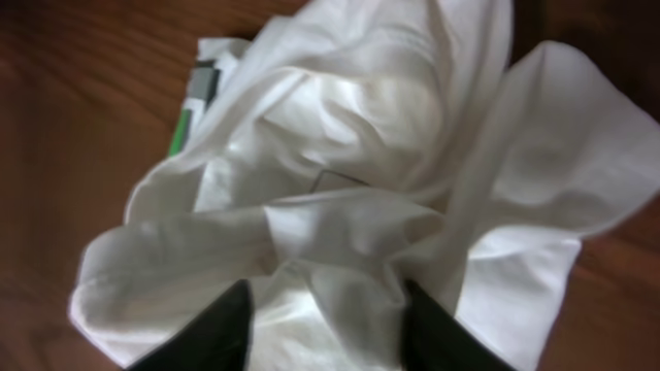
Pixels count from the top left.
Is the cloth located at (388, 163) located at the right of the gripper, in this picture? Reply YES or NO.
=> YES
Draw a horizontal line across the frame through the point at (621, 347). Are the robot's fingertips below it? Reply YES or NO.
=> NO.
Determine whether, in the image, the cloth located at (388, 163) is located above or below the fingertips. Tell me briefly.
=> The cloth located at (388, 163) appears above the fingertips in the image.
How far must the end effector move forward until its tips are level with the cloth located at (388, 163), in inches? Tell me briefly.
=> About 3.3 inches.
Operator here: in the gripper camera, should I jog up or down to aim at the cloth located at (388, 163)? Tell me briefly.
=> Looks like up.
